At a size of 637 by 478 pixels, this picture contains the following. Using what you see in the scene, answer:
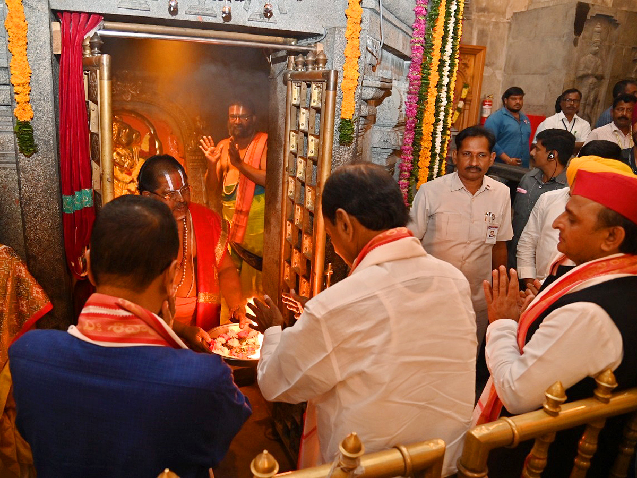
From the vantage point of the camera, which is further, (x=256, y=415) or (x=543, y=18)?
(x=543, y=18)

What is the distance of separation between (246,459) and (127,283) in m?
2.55

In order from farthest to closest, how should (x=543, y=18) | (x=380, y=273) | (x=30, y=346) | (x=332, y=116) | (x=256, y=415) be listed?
(x=543, y=18) > (x=256, y=415) > (x=332, y=116) > (x=380, y=273) > (x=30, y=346)

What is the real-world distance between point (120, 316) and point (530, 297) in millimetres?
1751

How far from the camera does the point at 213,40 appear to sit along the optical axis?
3316mm

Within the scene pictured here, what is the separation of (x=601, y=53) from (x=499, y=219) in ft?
23.4

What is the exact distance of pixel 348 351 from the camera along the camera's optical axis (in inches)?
66.7

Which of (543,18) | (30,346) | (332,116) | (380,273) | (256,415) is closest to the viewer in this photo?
(30,346)

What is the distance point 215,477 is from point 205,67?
3.32m

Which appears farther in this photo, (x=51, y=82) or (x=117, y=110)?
(x=117, y=110)

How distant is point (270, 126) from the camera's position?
435 cm

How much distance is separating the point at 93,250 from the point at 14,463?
2253mm

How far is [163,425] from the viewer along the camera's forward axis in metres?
1.42

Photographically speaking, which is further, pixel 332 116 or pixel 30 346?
pixel 332 116

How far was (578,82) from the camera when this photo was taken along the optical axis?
939 cm

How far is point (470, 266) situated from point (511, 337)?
1.98 metres

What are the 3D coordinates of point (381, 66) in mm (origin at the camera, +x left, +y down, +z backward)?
(-546, -1483, -4562)

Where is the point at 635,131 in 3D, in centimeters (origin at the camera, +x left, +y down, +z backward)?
(-283, -96, -474)

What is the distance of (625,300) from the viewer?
175 cm

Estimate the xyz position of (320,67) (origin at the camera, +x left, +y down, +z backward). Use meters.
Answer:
(-0.02, -1.11, -3.45)

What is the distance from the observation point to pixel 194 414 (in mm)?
1439

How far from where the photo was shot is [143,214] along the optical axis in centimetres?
152

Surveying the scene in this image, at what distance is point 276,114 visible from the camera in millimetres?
4254
